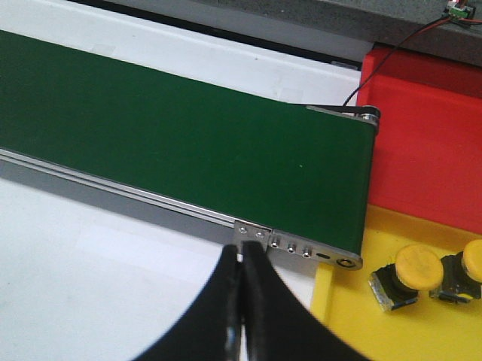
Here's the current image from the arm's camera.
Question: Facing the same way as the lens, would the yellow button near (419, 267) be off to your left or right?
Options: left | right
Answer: right

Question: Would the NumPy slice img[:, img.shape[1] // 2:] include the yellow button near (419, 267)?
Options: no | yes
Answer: yes

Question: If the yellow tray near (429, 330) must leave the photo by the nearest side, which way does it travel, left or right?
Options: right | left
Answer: right

